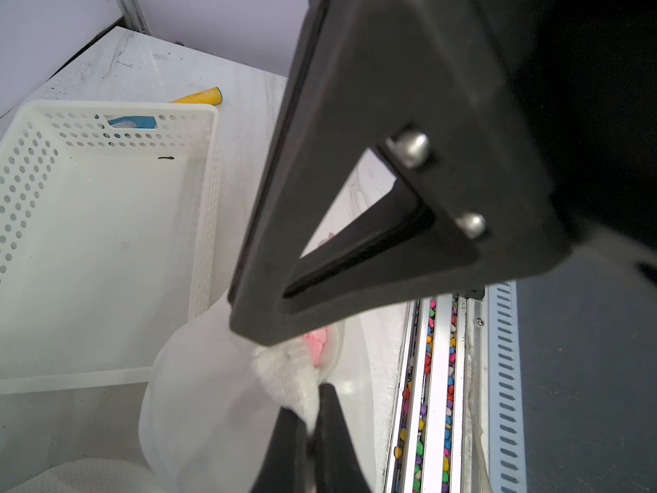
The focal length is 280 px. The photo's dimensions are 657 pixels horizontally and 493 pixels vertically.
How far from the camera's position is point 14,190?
1.062ft

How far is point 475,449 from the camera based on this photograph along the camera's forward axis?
32.4cm

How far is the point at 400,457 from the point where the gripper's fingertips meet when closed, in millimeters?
289

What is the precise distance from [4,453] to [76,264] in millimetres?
189

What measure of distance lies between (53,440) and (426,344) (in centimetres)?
42.3

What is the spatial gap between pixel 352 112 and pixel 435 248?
43mm

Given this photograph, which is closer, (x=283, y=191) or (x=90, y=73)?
(x=283, y=191)

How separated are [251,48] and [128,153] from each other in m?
0.363

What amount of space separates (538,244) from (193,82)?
641mm

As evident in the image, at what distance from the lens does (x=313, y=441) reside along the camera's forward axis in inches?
2.81

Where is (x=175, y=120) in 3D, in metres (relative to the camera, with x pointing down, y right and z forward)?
(-0.173, -0.226, 0.394)

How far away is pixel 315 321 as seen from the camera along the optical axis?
0.257 feet

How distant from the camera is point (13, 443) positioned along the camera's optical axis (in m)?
0.262

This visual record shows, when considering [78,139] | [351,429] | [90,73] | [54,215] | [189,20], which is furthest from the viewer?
[189,20]

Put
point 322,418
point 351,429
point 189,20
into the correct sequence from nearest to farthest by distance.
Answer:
point 322,418
point 351,429
point 189,20

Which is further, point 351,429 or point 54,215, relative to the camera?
point 54,215

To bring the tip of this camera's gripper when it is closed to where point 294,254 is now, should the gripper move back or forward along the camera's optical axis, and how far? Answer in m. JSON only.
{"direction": "back", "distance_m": 0.034}

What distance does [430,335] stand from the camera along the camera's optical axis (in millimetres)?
378

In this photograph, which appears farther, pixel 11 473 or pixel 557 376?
pixel 557 376

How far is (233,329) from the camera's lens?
7.9cm

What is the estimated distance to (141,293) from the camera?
1.114 ft

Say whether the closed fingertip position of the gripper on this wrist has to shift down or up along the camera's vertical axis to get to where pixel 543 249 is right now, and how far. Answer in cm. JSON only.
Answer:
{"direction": "up", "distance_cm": 4.9}

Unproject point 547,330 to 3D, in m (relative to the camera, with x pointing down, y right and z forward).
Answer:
(0.108, 0.301, 0.400)

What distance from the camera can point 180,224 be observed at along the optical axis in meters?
0.389

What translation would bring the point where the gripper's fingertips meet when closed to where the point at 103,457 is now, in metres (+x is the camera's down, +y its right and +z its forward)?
(0.149, -0.221, 0.173)

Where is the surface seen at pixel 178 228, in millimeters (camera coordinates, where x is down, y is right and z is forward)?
(-24, -216, 387)

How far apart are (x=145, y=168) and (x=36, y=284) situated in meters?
0.200
